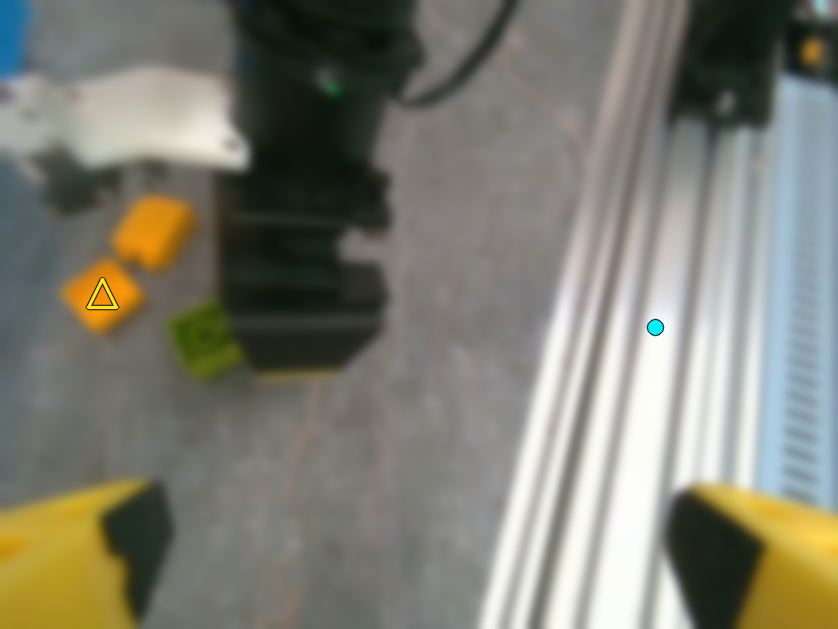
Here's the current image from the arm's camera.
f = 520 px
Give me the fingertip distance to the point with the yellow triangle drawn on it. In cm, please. 26.5 centimeters
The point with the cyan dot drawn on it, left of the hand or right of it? right
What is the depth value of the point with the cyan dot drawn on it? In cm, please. 30.4 centimeters
